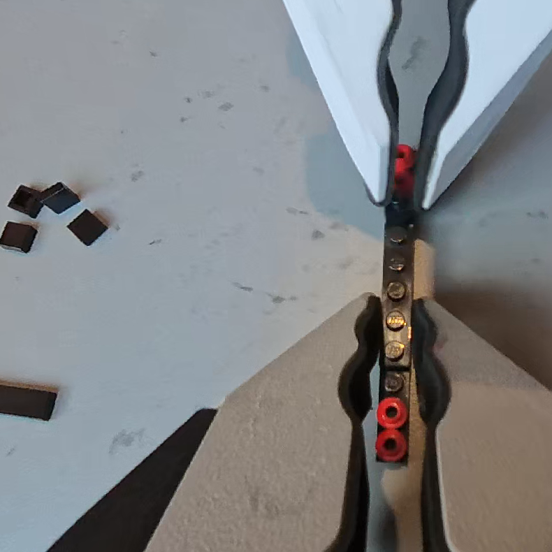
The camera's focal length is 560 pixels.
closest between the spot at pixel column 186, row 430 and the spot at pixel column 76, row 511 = The spot at pixel column 186, row 430
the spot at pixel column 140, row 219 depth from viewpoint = 7.2 in
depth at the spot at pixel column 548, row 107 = 6.3 in
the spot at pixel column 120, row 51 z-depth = 8.2 in
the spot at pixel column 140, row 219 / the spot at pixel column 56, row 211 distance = 1.0 in
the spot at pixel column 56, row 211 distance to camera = 7.5 in
